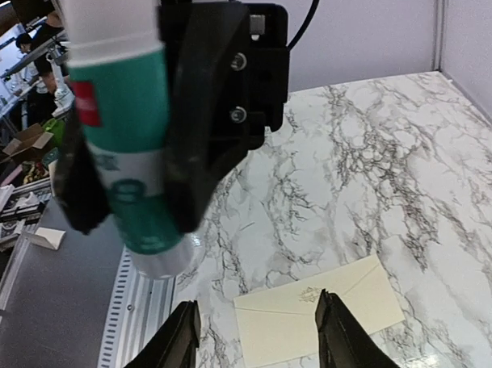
Suppose the glue tube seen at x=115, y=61 gets nudged to the right in the picture; would it end up more centred? -> yes
If a photographer sorted just the glue tube and the envelope into near and far layers, would the envelope go in the foreground or the background? -> the background
In pixel coordinates, is x of the glue tube minus x of the envelope positive or negative? -> negative
Pulled directly away from the camera, would the glue tube lead the way ahead of the envelope? -> no
